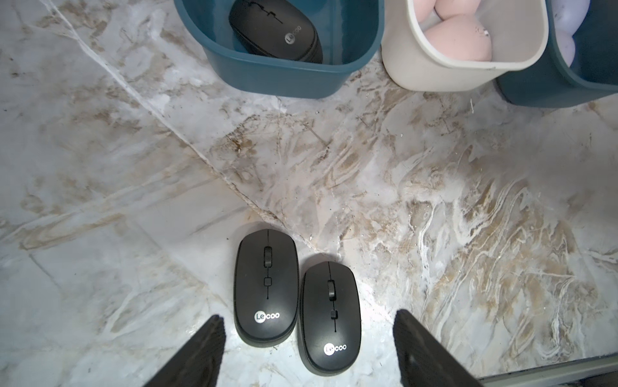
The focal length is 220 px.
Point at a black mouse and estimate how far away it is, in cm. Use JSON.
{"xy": [267, 258], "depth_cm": 18.8}
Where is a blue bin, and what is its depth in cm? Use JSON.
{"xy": [348, 22], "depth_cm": 22.8}
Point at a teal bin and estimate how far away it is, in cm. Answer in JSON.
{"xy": [550, 85], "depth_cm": 23.3}
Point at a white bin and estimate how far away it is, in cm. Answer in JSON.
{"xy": [421, 70], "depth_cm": 21.1}
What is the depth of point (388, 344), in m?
0.228
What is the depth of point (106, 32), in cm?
19.4
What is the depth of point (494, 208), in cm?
26.9
